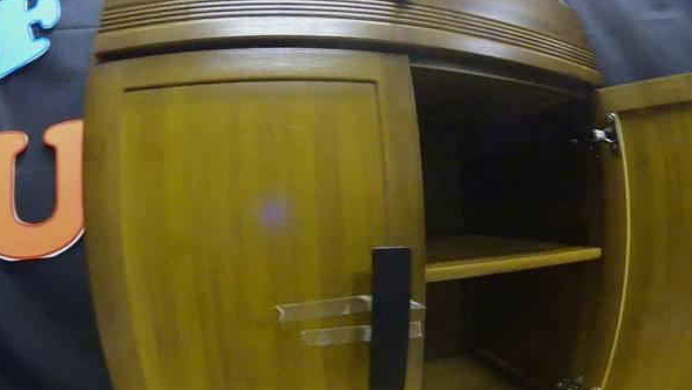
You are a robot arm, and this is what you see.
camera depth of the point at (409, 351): 27.8 centimetres
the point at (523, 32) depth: 34.7 centimetres
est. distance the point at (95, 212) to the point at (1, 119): 59.6 centimetres
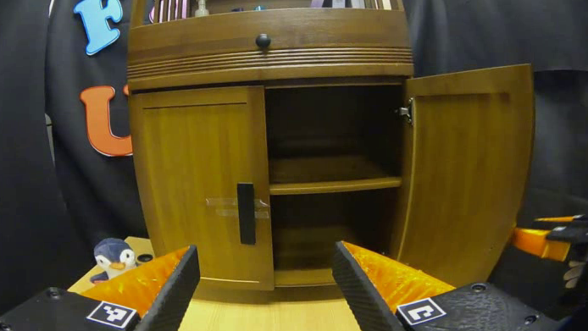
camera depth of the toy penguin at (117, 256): 47.6 centimetres
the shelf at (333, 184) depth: 50.6 centimetres
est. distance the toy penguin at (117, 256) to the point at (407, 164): 63.5 centimetres
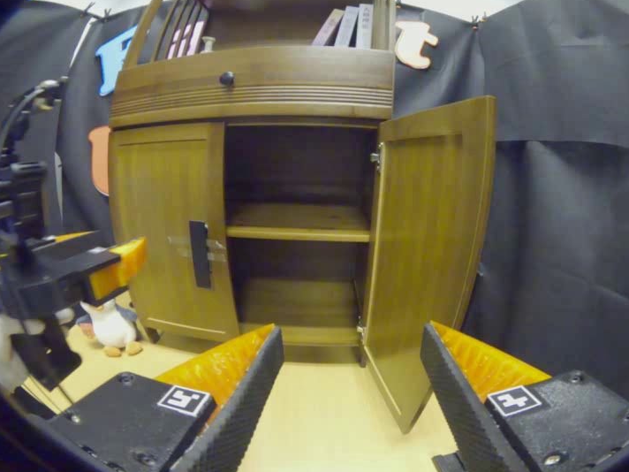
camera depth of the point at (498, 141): 76.3 centimetres
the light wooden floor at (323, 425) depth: 35.5 centimetres
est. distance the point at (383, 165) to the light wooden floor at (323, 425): 46.7 centimetres
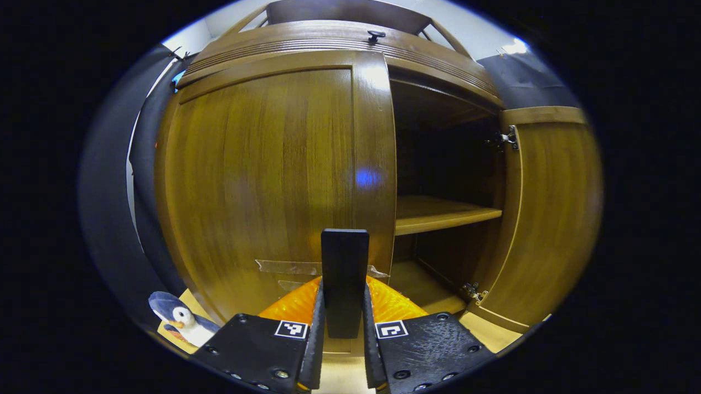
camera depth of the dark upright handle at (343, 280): 11.9 centimetres
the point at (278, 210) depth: 14.7 centimetres
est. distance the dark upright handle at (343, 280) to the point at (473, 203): 33.1 centimetres
